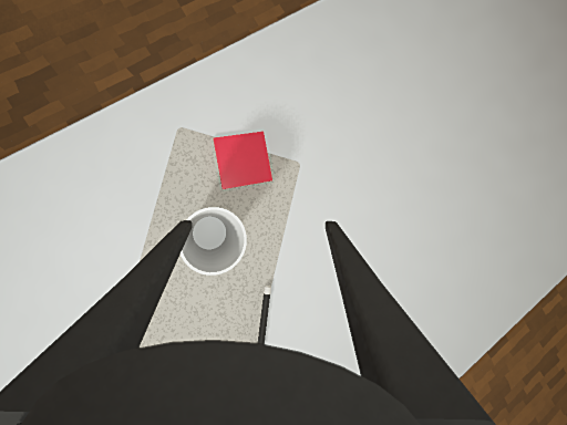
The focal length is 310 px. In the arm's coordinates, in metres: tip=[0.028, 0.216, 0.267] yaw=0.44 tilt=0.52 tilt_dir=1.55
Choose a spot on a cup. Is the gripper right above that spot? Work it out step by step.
Cup: pixel (214, 241)
Spot straight below the gripper: (222, 213)
Gap right in the picture ≈ -0.005 m
Gap up in the picture ≈ -0.046 m
Picture right, in the arm's axes = (cos(yaw), sin(yaw)) = (cos(0.44), sin(0.44)) = (0.905, 0.426)
Picture up, in the arm's axes = (-sin(yaw), cos(yaw)) = (-0.426, 0.905)
Move = gap right · picture right + gap up · picture up = -0.005 · (0.905, 0.426) + (-0.046) · (-0.426, 0.905) = (0.015, -0.044) m
Target = tip + move = (0.028, 0.216) + (0.015, -0.044) = (0.043, 0.172) m
Length of the move = √(0.015² + (-0.044)²) = 0.046 m
Lined up (within 0.02 m)? 0.046 ≥ 0.02, so no
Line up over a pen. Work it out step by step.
Pen: pixel (264, 314)
Spot straight below the gripper: (222, 213)
Gap right in the picture ≈ 0.071 m
Gap up in the picture ≈ -0.158 m
Picture right, in the arm's axes = (cos(yaw), sin(yaw)) = (cos(0.44), sin(0.44)) = (0.905, 0.426)
Picture up, in the arm's axes = (-sin(yaw), cos(yaw)) = (-0.426, 0.905)
Move = gap right · picture right + gap up · picture up = 0.071 · (0.905, 0.426) + (-0.158) · (-0.426, 0.905) = (0.132, -0.113) m
Target = tip + move = (0.028, 0.216) + (0.132, -0.113) = (0.160, 0.103) m
Length of the move = √(0.132² + (-0.113)²) = 0.174 m
Lined up already (within 0.02 m)? 0.174 ≥ 0.02, so no
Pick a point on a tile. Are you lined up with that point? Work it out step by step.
Tile: pixel (243, 159)
Spot straight below the gripper: (222, 213)
Gap right in the picture ≈ 0.037 m
Gap up in the picture ≈ 0.080 m
Picture right, in the arm's axes = (cos(yaw), sin(yaw)) = (cos(0.44), sin(0.44)) = (0.905, 0.426)
Picture up, in the arm's axes = (-sin(yaw), cos(yaw)) = (-0.426, 0.905)
Move = gap right · picture right + gap up · picture up = 0.037 · (0.905, 0.426) + 0.080 · (-0.426, 0.905) = (-0.001, 0.088) m
Target = tip + move = (0.028, 0.216) + (-0.001, 0.088) = (0.027, 0.304) m
Length of the move = √((-0.001)² + 0.088²) = 0.088 m
Lined up (within 0.02 m)? 0.088 ≥ 0.02, so no
